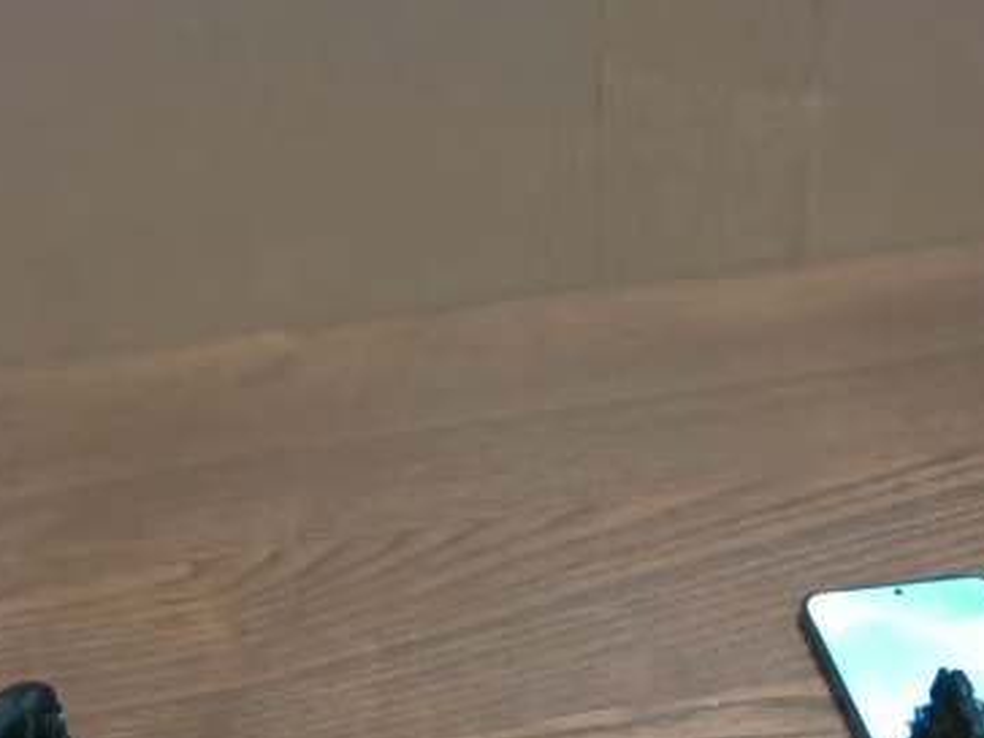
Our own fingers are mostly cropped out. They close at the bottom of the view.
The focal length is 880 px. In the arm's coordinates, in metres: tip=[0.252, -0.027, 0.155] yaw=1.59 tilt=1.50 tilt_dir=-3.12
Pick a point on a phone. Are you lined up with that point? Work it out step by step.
Phone: at (895, 633)
Going straight down, the gripper lands: below the image
Offset right in the image ≈ 0.130 m
Offset up in the image ≈ 0.169 m
Image right, in the arm's axes = (cos(yaw), sin(yaw)) = (cos(1.59), sin(1.59)) = (-0.019, 1.000)
Image up, in the arm's axes = (-sin(yaw), cos(yaw)) = (-1.000, -0.019)
Move = offset right × image right + offset up × image up = 0.130 × (-0.019, 1.000) + 0.169 × (-1.000, -0.019) = (-0.171, 0.127) m
Target = tip + move = (0.252, -0.027) + (-0.171, 0.127) = (0.081, 0.100) m
Length of the move = √((-0.171)² + 0.127²) = 0.213 m
Lined up (within 0.02 m)? 0.213 ≥ 0.02, so no
